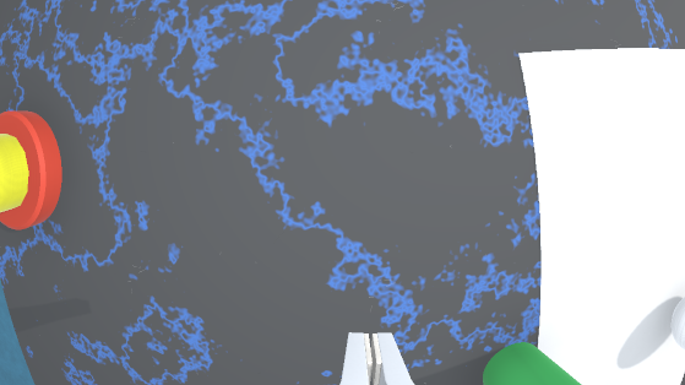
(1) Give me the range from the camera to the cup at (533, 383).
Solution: About 17.7 cm
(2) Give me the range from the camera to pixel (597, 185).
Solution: About 21.0 cm
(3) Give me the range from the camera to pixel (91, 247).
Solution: About 21.4 cm
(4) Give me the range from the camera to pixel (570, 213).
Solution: About 21.3 cm
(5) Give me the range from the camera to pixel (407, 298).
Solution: About 22.1 cm
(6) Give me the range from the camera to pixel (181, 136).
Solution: About 20.3 cm
